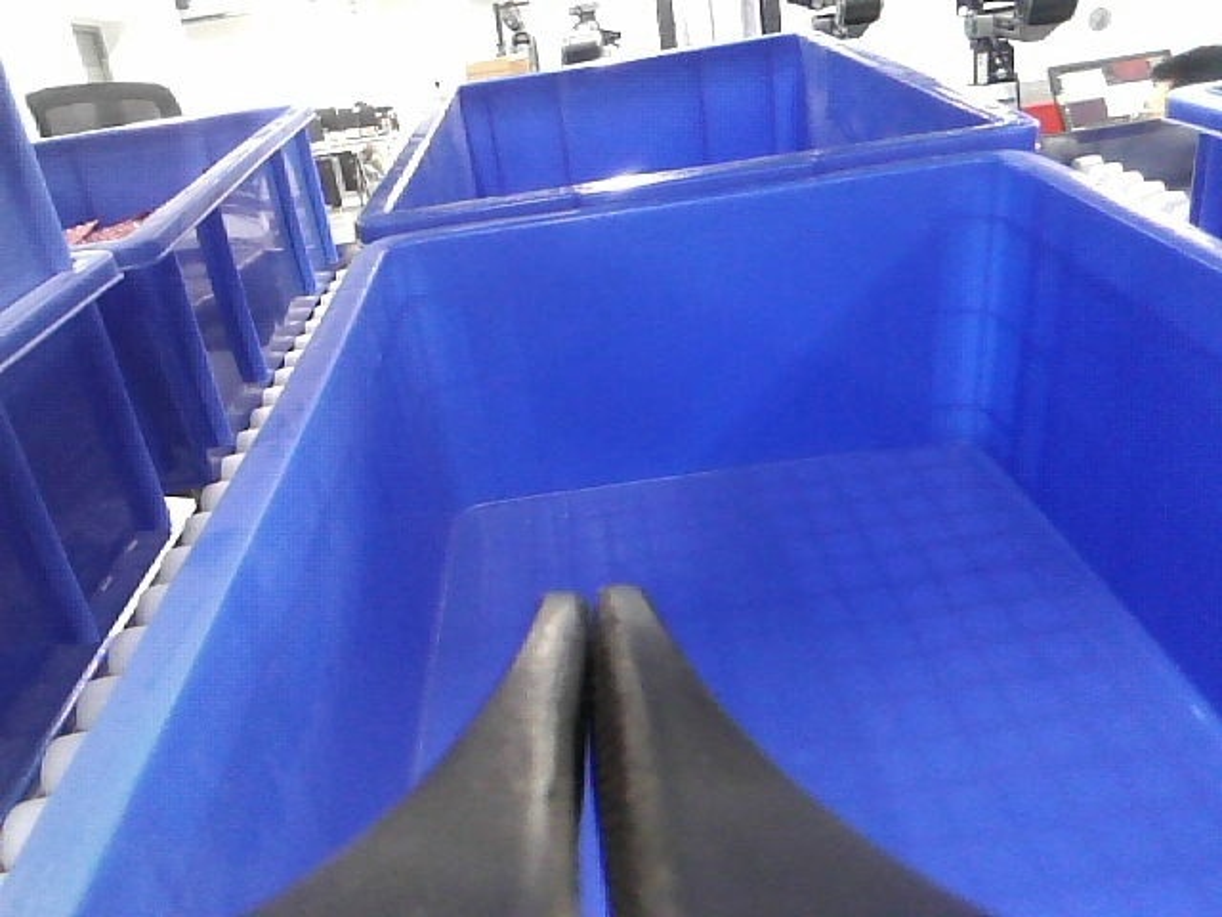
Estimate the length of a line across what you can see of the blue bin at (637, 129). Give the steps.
Physical span ≈ 36.0 cm
Opposite edges: (393, 164), (941, 87)
Span in the image = √((941 − 393)² + (164 − 87)²) = 553 px
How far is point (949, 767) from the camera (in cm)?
34.5
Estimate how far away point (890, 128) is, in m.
0.662
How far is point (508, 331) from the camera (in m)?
0.493
